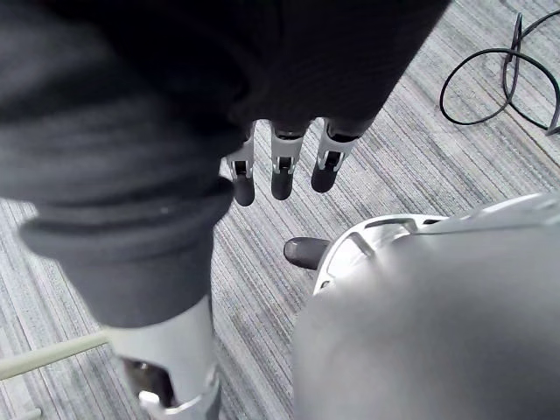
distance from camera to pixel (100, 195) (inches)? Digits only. 1.8
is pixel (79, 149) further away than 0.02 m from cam yes
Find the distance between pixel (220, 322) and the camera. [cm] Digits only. 57.2
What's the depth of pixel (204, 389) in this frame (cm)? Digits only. 7.8
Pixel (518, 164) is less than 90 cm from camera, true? yes
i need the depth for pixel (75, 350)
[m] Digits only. 0.413
